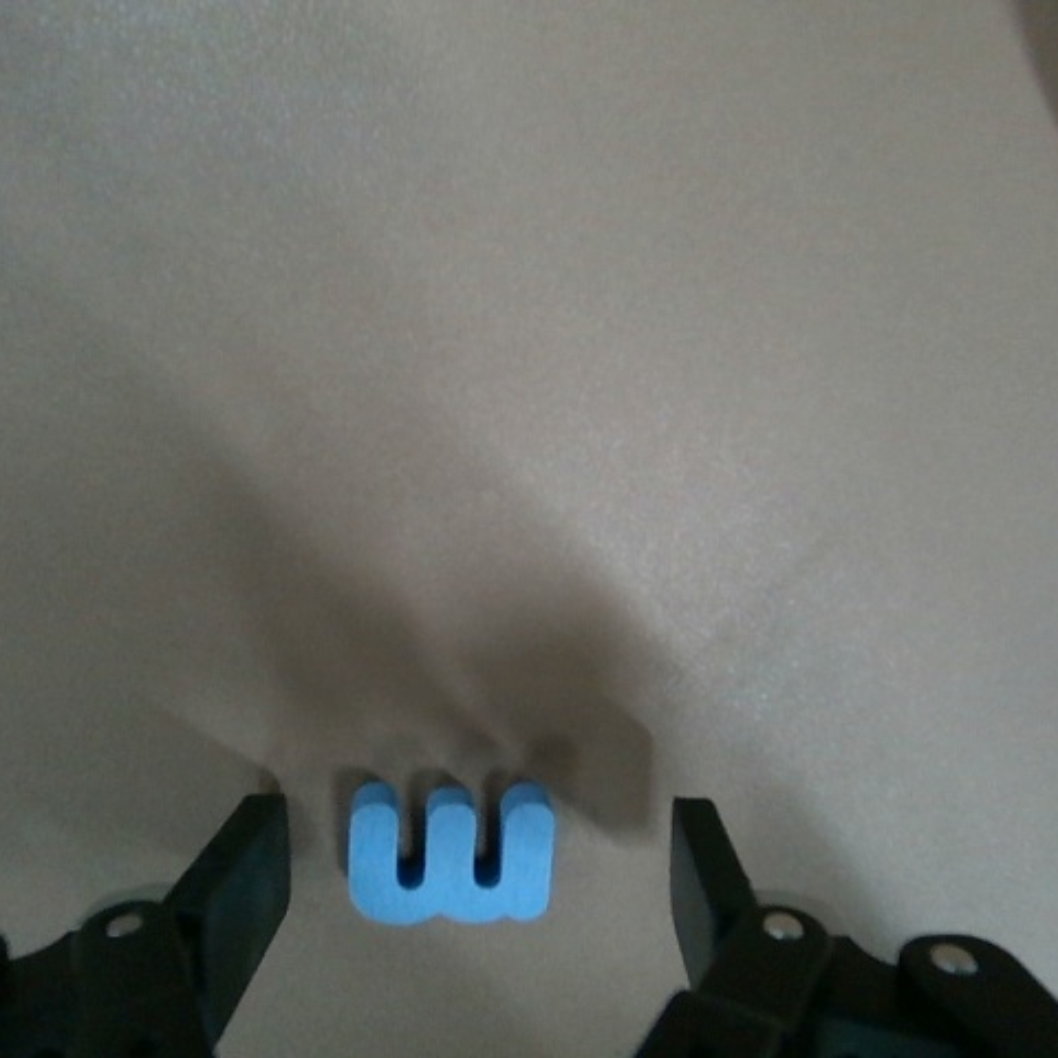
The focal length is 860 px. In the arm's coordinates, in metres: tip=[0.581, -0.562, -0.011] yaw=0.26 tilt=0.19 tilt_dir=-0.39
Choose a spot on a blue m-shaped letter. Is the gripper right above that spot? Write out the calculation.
Blue m-shaped letter: at (444, 880)
Where the gripper would land: (478, 861)
Gap right in the picture ≈ -0.006 m
Gap up in the picture ≈ 0.004 m
Picture right, in the arm's axes = (cos(yaw), sin(yaw)) = (cos(0.26), sin(0.26)) = (0.966, 0.257)
Picture up, in the arm's axes = (-sin(yaw), cos(yaw)) = (-0.257, 0.966)
Move = gap right × picture right + gap up × picture up = -0.006 × (0.966, 0.257) + 0.004 × (-0.257, 0.966) = (-0.007, 0.002) m
Goal = tip + move = (0.581, -0.562) + (-0.007, 0.002) = (0.574, -0.560) m
Length of the move = √((-0.007)² + 0.002²) = 0.007 m
Lined up (within 0.02 m)? 0.007 < 0.02, so yes
